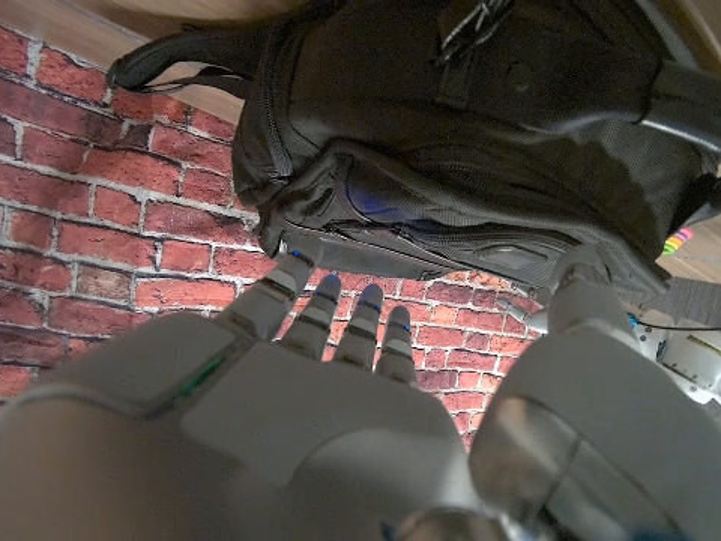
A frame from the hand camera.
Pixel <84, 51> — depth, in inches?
24.4
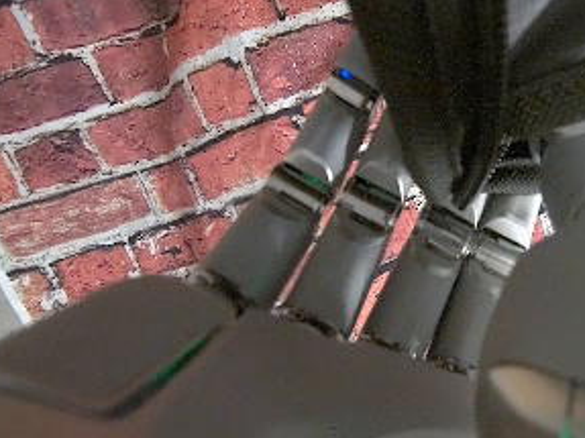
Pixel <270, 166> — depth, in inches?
22.0
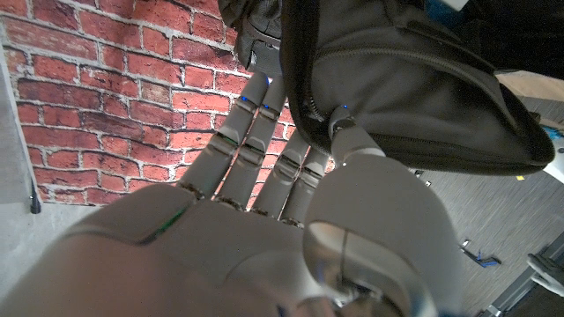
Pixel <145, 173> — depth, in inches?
29.1
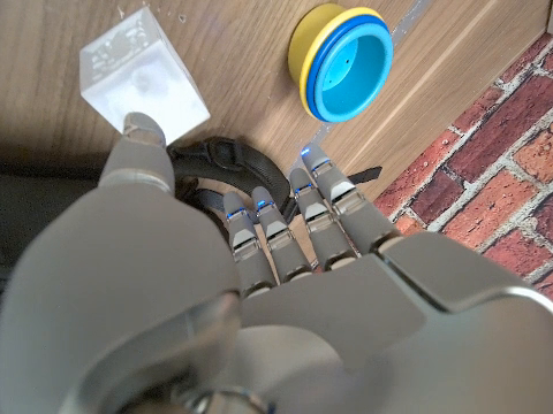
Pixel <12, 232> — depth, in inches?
5.8
